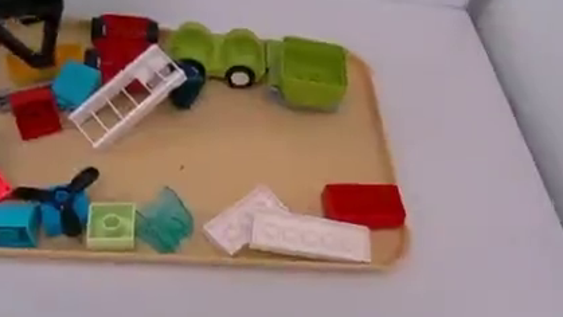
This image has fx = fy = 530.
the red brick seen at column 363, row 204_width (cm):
4
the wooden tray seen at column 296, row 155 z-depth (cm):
48
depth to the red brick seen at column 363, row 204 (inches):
17
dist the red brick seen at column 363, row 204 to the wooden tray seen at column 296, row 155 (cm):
8
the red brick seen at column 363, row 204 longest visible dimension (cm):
7
